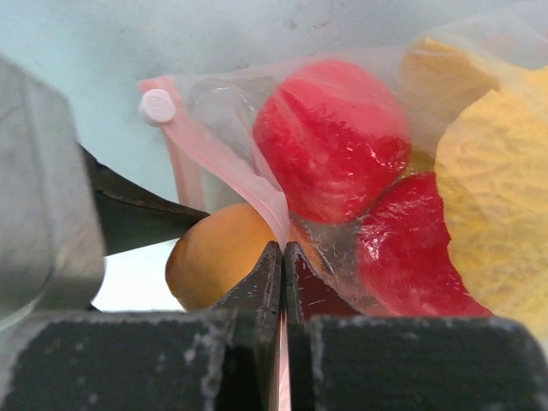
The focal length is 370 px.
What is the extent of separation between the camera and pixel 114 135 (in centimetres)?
23.3

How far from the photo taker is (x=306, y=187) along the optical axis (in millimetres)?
171

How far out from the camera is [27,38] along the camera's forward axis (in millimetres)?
222

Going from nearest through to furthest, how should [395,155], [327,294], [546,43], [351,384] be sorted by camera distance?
[351,384]
[327,294]
[395,155]
[546,43]

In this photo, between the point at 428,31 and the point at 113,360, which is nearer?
the point at 113,360

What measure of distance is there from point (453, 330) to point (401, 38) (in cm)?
22.2

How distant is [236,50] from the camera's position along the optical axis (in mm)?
220

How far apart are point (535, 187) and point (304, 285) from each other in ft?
0.314

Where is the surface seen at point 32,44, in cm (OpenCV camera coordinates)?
(-14.5, -9.6, 22.3)

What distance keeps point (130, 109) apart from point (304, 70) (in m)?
0.113

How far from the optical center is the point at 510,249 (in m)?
0.129

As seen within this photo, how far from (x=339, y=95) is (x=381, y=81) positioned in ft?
0.177

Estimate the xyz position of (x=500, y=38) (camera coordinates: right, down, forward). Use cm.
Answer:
(13.5, -9.9, 21.4)

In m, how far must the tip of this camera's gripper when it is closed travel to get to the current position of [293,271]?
0.041

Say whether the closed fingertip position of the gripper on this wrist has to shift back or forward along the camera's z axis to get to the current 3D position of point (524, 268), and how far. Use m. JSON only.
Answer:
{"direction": "back", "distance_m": 0.019}

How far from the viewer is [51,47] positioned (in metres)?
0.223

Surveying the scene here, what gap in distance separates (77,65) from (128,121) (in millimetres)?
44

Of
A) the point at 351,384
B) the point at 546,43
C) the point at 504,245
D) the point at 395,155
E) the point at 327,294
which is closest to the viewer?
the point at 351,384

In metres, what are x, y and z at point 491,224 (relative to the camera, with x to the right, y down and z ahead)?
(0.078, 0.007, 0.129)

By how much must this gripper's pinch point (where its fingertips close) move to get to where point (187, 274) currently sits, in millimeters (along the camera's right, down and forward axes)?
(-45, 15, 29)

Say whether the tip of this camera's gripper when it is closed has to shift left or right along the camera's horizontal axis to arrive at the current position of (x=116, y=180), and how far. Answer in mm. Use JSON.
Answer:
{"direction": "left", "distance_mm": 71}

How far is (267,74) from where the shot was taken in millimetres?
222

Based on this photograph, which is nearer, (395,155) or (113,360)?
(113,360)

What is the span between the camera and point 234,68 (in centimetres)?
22.2

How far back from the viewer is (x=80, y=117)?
231mm

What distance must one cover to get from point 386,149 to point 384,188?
19 mm

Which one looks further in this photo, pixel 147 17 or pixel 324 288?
pixel 147 17
